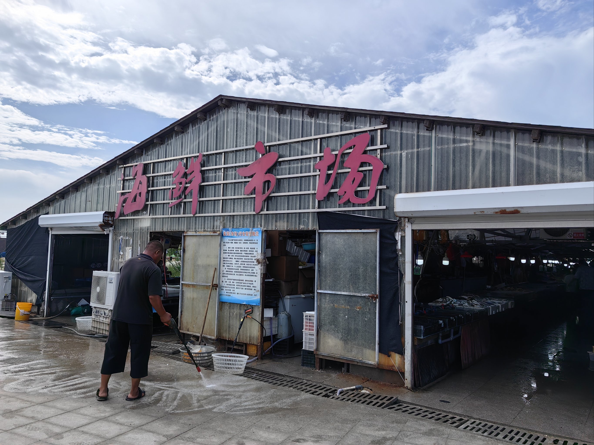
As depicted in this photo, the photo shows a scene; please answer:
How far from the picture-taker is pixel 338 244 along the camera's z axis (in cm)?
759

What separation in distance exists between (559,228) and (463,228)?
51.3 inches

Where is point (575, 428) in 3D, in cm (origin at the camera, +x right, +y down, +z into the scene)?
(352, 260, 540)

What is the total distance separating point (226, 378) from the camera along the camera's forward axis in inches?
282

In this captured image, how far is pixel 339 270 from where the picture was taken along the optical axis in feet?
24.7

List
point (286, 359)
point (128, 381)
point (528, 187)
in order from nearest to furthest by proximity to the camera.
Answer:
point (528, 187) → point (128, 381) → point (286, 359)

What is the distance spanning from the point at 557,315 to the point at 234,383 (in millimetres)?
15521

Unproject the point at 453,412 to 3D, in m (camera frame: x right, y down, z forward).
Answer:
(2.13, 2.58, 5.80)

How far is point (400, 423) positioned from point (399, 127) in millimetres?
4488

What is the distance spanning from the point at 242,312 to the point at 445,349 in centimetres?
409

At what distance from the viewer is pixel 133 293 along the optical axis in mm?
5707

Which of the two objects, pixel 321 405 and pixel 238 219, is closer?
pixel 321 405

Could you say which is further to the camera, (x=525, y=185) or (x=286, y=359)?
(x=286, y=359)

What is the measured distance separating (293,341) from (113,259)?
5.55 metres

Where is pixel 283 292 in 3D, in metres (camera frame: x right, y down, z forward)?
(-0.30, 1.55, 9.48)

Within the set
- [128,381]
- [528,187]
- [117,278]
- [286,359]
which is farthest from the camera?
[117,278]

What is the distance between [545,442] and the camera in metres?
4.89

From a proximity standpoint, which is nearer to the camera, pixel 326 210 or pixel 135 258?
pixel 135 258

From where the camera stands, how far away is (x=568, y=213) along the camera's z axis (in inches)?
213

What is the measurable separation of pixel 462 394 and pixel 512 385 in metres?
1.27

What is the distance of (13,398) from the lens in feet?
18.9

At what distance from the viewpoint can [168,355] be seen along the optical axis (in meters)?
8.80

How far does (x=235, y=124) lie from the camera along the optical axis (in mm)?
9539
